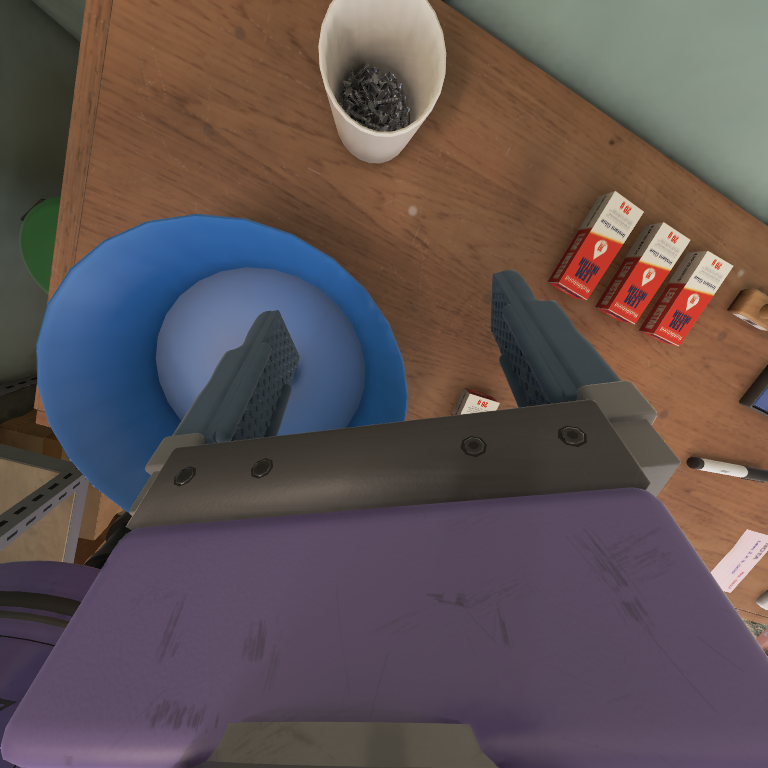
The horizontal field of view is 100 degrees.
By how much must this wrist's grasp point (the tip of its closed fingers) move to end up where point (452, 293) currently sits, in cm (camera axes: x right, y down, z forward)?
(7.4, -6.9, 20.4)

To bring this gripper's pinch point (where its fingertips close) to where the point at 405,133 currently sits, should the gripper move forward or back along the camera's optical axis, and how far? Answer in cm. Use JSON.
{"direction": "forward", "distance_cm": 8.1}

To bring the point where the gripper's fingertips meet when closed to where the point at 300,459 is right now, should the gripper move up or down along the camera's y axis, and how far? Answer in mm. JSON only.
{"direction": "down", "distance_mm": 46}

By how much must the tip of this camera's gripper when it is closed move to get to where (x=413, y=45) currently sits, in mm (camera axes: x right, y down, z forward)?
(21, -223, 90)

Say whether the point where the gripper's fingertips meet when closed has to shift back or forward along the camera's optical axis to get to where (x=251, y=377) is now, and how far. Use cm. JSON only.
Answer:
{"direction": "back", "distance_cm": 3.8}

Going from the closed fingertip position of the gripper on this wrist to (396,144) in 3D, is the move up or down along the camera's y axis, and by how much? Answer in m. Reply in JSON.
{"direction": "up", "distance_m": 0.159}

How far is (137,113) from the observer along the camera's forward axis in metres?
0.277

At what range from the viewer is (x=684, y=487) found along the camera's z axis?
0.484m

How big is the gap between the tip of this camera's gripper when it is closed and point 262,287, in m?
0.229

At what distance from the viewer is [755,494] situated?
50.4 cm

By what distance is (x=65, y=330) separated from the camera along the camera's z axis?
0.247m

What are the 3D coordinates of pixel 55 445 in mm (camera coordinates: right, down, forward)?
(-943, 177, 923)

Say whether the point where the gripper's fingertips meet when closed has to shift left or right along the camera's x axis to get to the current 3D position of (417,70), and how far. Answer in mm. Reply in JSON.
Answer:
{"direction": "right", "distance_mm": 25}

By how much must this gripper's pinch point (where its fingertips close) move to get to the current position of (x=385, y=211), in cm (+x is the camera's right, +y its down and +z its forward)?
(0.0, -14.2, 17.1)

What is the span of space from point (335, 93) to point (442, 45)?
0.096 m

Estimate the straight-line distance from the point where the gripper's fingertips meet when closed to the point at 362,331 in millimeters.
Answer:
181

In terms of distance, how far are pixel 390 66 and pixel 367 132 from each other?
0.104 meters

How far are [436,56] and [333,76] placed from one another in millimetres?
80

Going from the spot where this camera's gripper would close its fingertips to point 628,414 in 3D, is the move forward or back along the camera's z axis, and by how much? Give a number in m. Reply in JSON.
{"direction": "back", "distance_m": 0.080}

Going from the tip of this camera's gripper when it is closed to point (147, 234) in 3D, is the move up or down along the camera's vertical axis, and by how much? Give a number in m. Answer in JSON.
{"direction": "up", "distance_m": 0.075}
